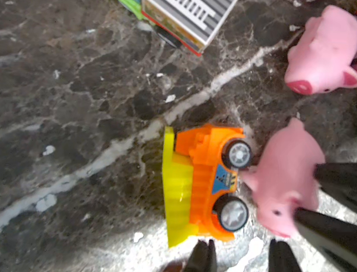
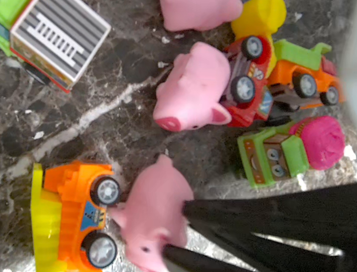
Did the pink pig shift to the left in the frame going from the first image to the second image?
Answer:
yes
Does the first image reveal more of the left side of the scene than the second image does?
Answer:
yes
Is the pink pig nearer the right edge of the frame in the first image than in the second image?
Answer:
yes
